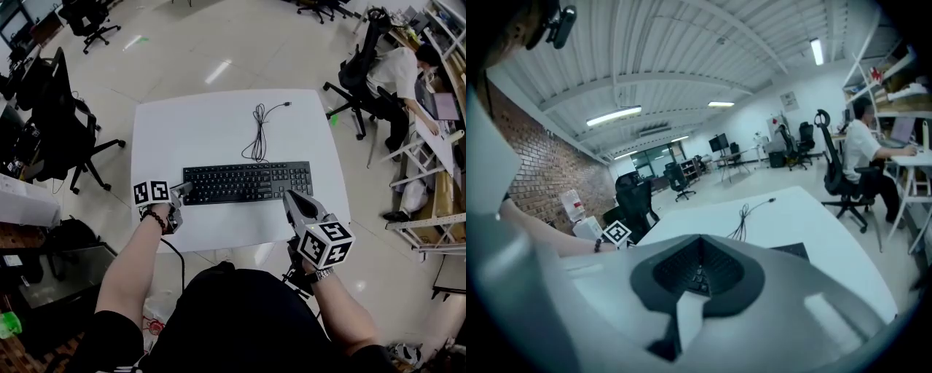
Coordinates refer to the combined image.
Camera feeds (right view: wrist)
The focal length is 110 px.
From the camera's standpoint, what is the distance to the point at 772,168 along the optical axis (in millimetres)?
2880

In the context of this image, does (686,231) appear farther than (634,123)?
No

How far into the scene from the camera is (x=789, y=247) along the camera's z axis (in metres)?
0.197

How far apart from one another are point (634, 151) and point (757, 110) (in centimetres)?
522.5

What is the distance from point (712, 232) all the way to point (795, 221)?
29.2 centimetres

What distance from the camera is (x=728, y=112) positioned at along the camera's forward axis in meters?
4.426

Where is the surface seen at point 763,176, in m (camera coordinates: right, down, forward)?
(1.603, -0.159, 2.619)

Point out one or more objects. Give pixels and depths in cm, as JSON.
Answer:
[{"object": "keyboard", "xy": [791, 250], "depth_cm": 19.0}]

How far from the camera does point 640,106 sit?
1.855 m

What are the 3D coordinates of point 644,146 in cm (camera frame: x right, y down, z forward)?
(-248.6, -156.5, 434.2)

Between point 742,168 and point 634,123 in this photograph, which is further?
point 742,168

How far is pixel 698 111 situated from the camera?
3979mm

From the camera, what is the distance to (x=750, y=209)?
0.438m

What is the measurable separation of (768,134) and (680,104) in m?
3.219

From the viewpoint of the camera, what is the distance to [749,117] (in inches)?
146.73

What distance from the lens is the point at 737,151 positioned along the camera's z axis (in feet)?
15.593

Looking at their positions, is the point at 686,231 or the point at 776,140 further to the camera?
the point at 776,140

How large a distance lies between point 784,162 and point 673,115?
387.0cm
